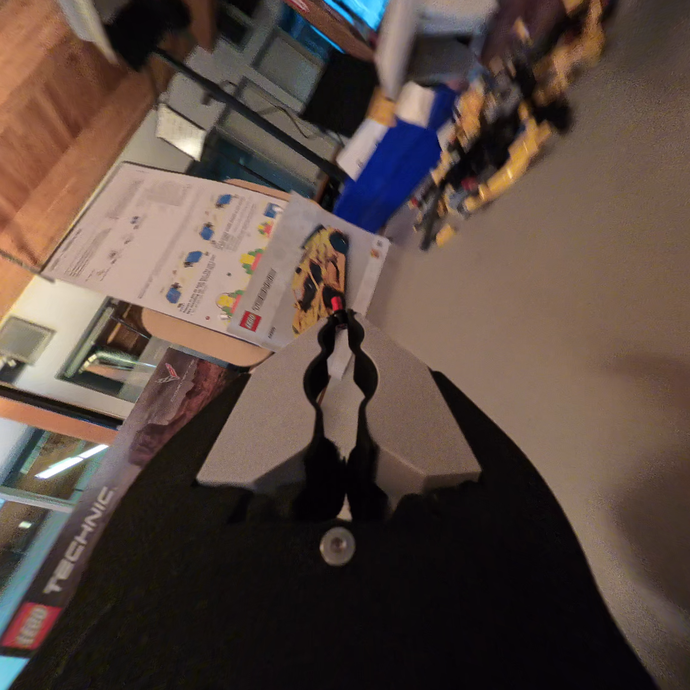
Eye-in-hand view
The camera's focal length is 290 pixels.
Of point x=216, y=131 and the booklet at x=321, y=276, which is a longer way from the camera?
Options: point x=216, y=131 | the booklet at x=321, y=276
point x=216, y=131
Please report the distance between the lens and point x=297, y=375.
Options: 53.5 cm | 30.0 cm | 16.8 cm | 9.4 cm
9.4 cm
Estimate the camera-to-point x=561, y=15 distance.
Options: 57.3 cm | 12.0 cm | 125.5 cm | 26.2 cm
26.2 cm
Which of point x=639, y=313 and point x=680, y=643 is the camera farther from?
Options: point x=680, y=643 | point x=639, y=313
point x=639, y=313
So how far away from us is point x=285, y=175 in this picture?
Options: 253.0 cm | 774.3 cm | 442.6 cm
442.6 cm
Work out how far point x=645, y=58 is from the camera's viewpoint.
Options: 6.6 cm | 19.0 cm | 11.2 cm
19.0 cm
